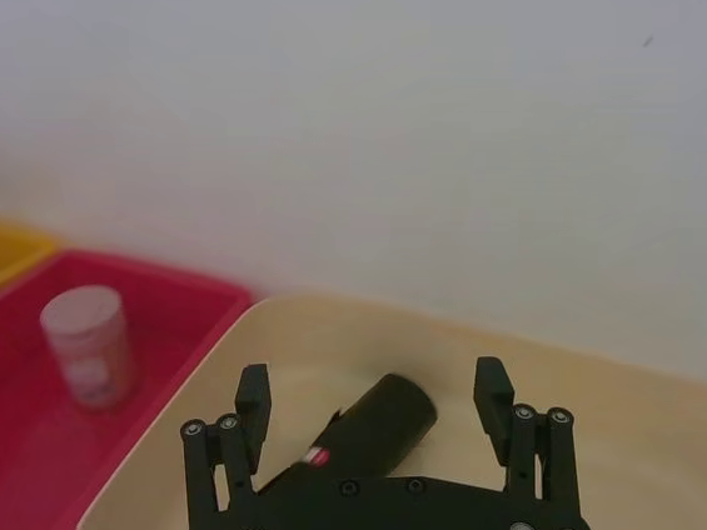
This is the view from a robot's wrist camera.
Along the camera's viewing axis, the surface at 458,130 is 290 millimeters out.
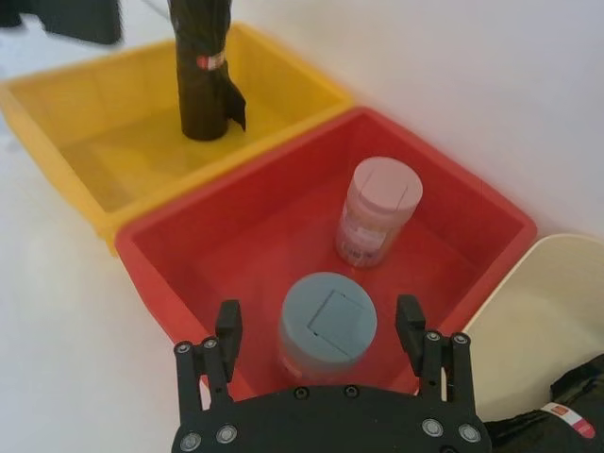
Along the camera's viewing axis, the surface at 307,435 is 99 millimeters out.
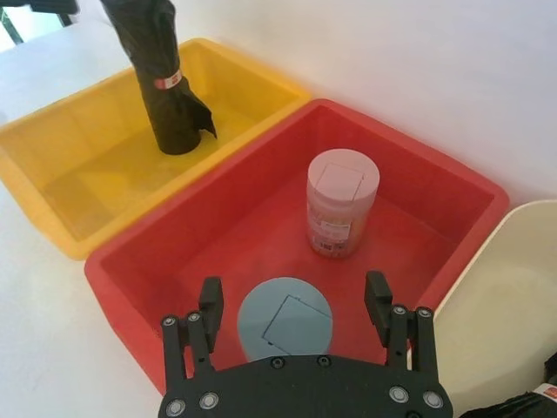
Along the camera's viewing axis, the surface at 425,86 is 267 millimeters out.
